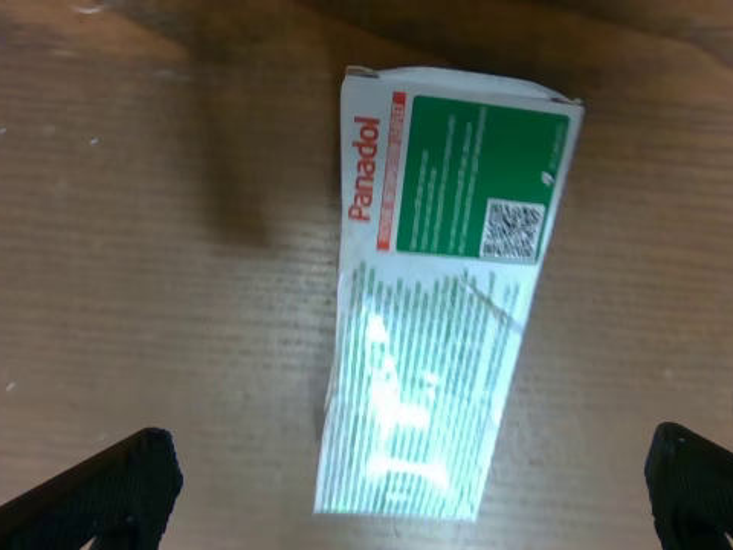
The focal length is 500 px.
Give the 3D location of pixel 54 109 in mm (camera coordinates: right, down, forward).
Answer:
(-83, -44, 137)

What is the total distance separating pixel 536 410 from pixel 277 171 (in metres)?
0.112

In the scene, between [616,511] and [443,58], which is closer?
[443,58]

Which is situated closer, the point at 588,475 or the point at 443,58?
the point at 443,58

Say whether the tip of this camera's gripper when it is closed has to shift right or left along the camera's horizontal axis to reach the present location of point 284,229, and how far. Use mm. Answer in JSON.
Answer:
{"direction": "left", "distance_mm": 29}

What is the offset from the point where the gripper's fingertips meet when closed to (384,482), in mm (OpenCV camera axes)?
(-1, 24, 43)

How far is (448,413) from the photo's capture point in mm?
128

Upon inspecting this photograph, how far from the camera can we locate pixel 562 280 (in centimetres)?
14.6

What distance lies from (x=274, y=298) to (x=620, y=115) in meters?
0.111

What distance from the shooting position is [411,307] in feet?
0.384

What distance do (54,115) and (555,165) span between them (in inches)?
5.10

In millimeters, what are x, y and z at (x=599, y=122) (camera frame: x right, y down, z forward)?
(63, -41, 130)

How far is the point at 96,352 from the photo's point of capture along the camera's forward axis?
161mm

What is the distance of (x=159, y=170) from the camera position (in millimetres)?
141

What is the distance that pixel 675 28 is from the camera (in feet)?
0.399

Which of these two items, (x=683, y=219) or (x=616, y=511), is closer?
(x=683, y=219)

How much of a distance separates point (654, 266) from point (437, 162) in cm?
8.4

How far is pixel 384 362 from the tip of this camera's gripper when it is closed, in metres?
0.030

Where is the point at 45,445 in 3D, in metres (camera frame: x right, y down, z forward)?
(-0.109, 0.058, 0.175)

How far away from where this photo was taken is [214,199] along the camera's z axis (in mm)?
143

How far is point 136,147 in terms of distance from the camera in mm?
139

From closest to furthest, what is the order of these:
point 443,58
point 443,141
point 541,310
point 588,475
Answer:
1. point 443,141
2. point 443,58
3. point 541,310
4. point 588,475

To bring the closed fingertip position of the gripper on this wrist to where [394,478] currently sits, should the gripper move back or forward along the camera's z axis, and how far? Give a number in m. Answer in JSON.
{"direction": "forward", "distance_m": 0.043}

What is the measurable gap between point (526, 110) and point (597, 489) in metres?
0.141

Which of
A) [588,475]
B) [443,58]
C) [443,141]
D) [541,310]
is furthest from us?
[588,475]

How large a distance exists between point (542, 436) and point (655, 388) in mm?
40

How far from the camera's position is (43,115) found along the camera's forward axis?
13.7 cm
